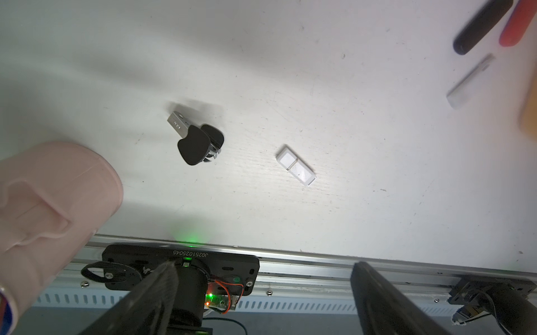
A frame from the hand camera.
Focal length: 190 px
In the end effector frame, what up/down move lines me up with the black swivel drive at pixel [198, 142]? Don't use digits. -> Up by thirty-one millimetres
Fingertips to the small white drive at pixel [295, 165]: how far? Don't use digits. -> One hundred thirty-five millimetres
sideways offset the black swivel drive at pixel [198, 142] vs gripper
Don't use digits. -> Left by fifty-nine millimetres
Is the gripper going to be short of the black swivel drive at pixel [198, 142] even after moving 120 millimetres in the direction it points? -> Nope
